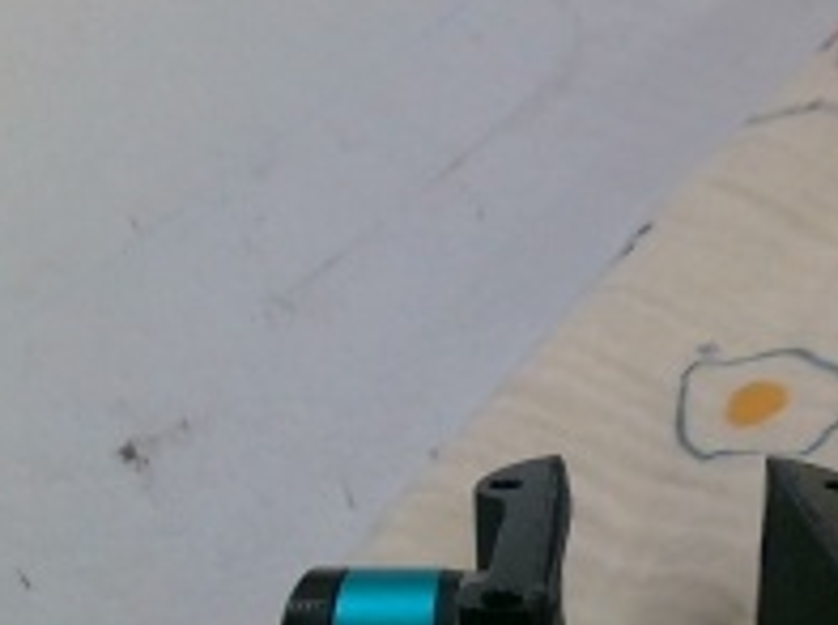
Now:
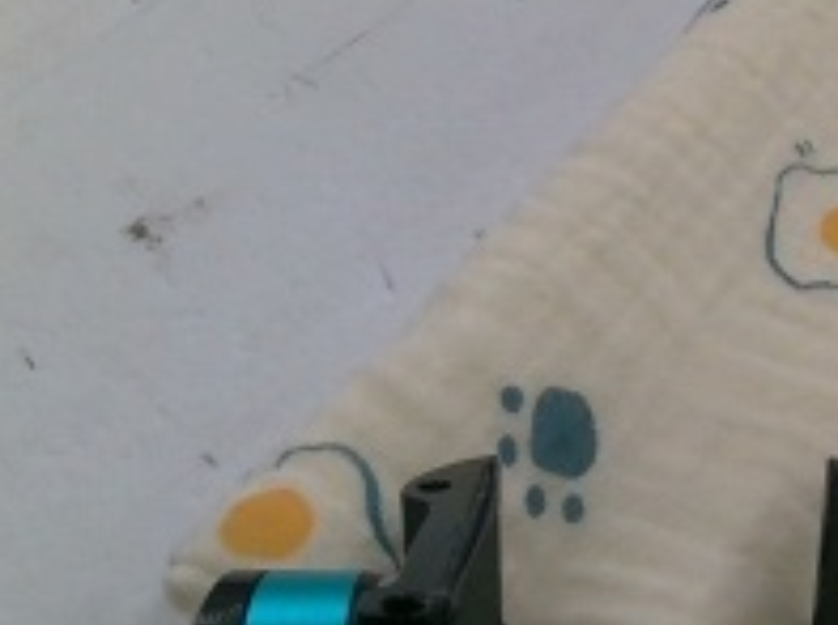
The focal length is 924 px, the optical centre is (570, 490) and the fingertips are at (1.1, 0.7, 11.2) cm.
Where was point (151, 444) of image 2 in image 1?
out of view
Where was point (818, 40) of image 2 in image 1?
[716, 263]
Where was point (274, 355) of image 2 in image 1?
[244, 573]
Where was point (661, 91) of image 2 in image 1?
[570, 331]
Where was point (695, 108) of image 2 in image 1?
[601, 338]
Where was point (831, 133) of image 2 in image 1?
[733, 333]
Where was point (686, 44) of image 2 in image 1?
[597, 288]
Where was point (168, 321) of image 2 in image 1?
[150, 541]
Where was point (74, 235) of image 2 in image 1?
[70, 457]
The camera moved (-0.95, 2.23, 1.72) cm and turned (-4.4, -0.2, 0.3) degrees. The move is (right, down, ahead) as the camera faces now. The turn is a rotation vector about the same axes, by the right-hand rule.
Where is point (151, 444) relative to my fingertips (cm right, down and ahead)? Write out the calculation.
Match in image 1: out of view, so can't triangulate
Depth ≈ 12.6 cm
Right of the camera = (x − centre x) × depth ÷ focal length = (151 − 570) × 12.6 ÷ 924 = -5.7 cm
Down from the camera = (y − centre y) × depth ÷ focal length = (444 − 490) × 12.6 ÷ 924 = -0.6 cm
Offset = (right, down, depth) − fingertips = (-5.7, -0.6, 12.6) − (1.1, 0.7, 11.2) = (-6.8, -1.3, 1.4) cm
If I closed now, would that point be between the fingertips? no
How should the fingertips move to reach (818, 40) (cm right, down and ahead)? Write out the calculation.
Match in image 1: (716, 263)
Lens distortion: small
Corrected for the turn = (716, 263) rotated by (4.4, 0.2, -0.3) degrees = (721, 185)
Parallax in y = 185 − 40 = 145 px
Pixels from centre = 185 − 490 = -305 px
Depth = (focal length × move down − pixels from centre × move ahead) ÷ parallax = (924 × 2.23 − (-305) × 1.72) ÷ 145 = (2060.52 − (-524.6)) ÷ 145 = 2585.12 ÷ 145 = 17.8 cm
Right of the camera = (x − centre x) × depth ÷ focal length = (818 − 570) × 17.8 ÷ 924 = 4.8 cm
Down from the camera = (y − centre y) × depth ÷ focal length = (40 − 490) × 17.8 ÷ 924 = -8.7 cm
Offset = (right, down, depth) − fingertips = (4.8, -8.7, 17.8) − (1.1, 0.7, 11.2) = (3.7, -9.4, 6.6) cm
If I closed now, would that point be between the fingertips? no
